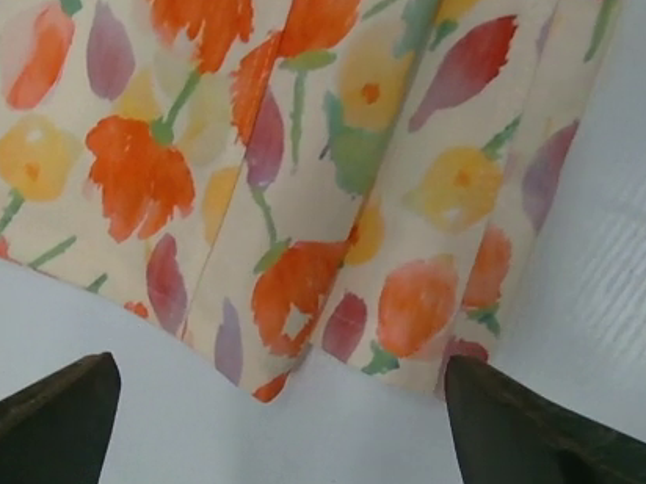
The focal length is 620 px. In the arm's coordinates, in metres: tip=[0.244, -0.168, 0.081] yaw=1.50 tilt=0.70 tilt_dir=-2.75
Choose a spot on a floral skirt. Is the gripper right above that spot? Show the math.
Floral skirt: at (268, 119)
Where the gripper would land: (350, 299)
Gap right in the picture ≈ -0.025 m
Gap up in the picture ≈ 0.057 m
Picture right, in the arm's axes = (cos(yaw), sin(yaw)) = (cos(1.50), sin(1.50)) = (0.071, 0.997)
Picture up, in the arm's axes = (-sin(yaw), cos(yaw)) = (-0.997, 0.071)
Move = gap right × picture right + gap up × picture up = -0.025 × (0.071, 0.997) + 0.057 × (-0.997, 0.071) = (-0.059, -0.021) m
Goal = tip + move = (0.244, -0.168) + (-0.059, -0.021) = (0.185, -0.189) m
Distance to move = √((-0.059)² + (-0.021)²) = 0.063 m
Lined up (within 0.02 m)? 0.063 ≥ 0.02, so no
